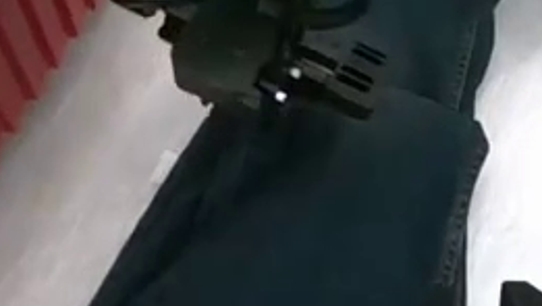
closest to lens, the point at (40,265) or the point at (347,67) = the point at (347,67)
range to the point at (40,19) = 0.53 m
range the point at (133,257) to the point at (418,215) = 0.21 m
